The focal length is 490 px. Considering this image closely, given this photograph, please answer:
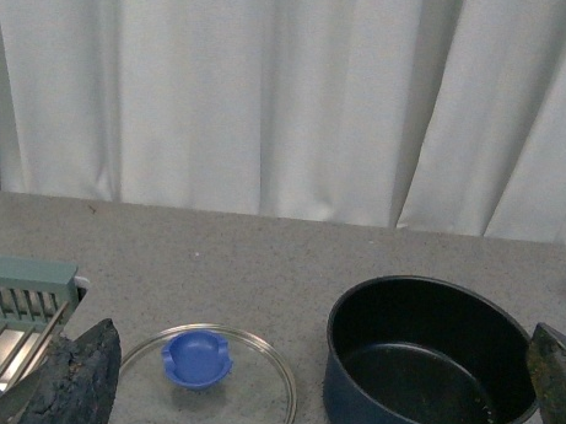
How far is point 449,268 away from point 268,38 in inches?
14.38

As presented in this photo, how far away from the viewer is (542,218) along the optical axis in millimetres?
682

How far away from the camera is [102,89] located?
2.132 feet

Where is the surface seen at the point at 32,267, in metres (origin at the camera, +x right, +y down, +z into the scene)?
(-0.299, 0.066, 0.574)

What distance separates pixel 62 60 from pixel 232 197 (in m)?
0.277

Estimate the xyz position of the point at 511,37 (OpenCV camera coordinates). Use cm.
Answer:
(26.1, -19.8, 57.8)

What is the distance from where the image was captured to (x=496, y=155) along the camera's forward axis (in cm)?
65.6

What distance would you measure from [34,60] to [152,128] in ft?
0.532

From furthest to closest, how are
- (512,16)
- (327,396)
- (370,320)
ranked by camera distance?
1. (512,16)
2. (370,320)
3. (327,396)

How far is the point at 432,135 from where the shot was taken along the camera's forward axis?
0.623m

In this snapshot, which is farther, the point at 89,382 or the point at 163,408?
the point at 163,408

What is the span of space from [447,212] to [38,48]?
574mm

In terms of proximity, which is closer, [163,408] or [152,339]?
[163,408]

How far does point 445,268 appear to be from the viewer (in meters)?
0.634

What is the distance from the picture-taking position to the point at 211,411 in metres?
0.412

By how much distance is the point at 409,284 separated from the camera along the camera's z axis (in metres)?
0.453

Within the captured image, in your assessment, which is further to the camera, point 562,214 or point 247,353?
point 562,214

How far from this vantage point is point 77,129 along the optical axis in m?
0.668

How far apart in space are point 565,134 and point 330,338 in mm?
428

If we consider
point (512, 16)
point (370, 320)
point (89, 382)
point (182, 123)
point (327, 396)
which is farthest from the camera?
point (182, 123)

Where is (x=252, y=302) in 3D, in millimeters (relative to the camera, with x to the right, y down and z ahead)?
(-35, 103, 547)

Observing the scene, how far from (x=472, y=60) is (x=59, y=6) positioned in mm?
486

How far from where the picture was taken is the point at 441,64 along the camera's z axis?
60.4 centimetres
